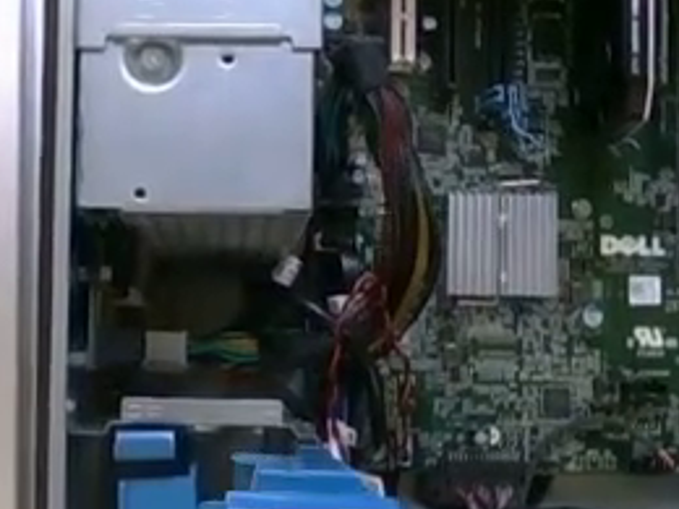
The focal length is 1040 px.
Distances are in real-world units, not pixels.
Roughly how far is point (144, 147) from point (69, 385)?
0.070 meters

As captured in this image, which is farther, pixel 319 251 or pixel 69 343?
pixel 319 251

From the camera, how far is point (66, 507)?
0.853ft

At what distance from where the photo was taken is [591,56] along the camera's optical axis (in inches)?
17.26

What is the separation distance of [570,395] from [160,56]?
239 mm

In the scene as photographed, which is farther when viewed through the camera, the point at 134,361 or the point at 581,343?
the point at 581,343

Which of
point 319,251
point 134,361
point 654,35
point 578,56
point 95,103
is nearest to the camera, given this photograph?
point 95,103

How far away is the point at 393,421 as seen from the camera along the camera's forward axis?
1.384 feet

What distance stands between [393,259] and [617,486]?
15.8 centimetres

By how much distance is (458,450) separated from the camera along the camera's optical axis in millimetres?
426

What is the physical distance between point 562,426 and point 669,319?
6.4 cm

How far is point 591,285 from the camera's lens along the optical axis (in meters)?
0.441

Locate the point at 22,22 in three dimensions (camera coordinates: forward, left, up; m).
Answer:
(0.437, 0.135, 0.099)

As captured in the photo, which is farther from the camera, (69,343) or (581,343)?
(581,343)

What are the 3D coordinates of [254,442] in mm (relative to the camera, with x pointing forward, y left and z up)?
(280, 23, -51)

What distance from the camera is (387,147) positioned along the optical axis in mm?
365

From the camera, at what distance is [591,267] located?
0.442 metres

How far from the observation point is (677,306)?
0.445m

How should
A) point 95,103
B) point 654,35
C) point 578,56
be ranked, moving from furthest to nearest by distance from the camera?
point 578,56 → point 654,35 → point 95,103

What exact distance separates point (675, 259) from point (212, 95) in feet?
0.803

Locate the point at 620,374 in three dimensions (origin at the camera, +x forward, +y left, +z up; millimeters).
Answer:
(439, -114, -50)

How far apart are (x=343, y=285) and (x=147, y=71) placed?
0.490ft

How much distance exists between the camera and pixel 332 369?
366mm
